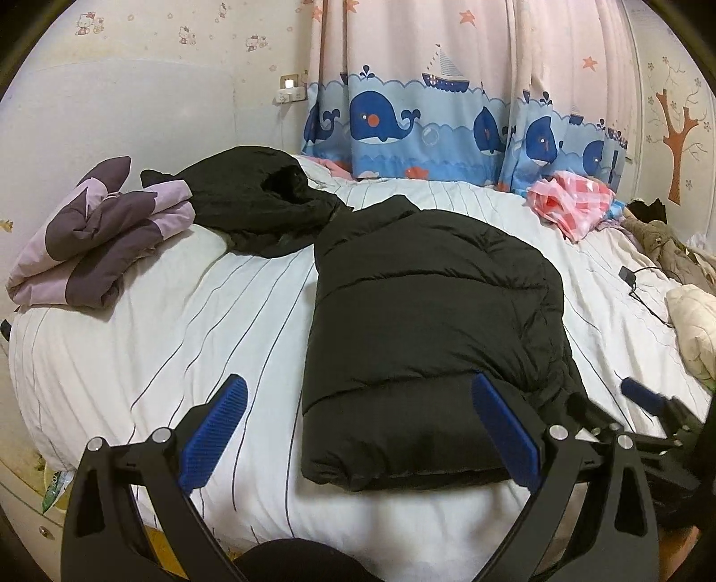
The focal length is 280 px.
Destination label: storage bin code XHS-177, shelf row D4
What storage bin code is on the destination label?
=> XHS-177
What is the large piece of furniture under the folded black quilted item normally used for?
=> It's normally used for sleeping or resting on.
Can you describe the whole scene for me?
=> This is a bedroom with a large bed covered in white, dark-striped bedding, and a black quilted item lies folded in the middle. Other fabric items are scattered around it, and a curtain with a sea pattern hangs behind. Black gripper parts with blue pads show in the foreground.
Tell me the distance from the camera to the whale curtain at pixel <425, 120>. Measure in centimetres. Format: JSON
=> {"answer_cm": 91.1}
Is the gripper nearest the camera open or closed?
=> It's open.
What's the depth to the point at <150, 420>, in centimetres? Format: JSON
=> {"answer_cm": 21.2}
distance from camera to the point at <389, 410>, in centimetres? Format: JSON
=> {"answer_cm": 15.2}
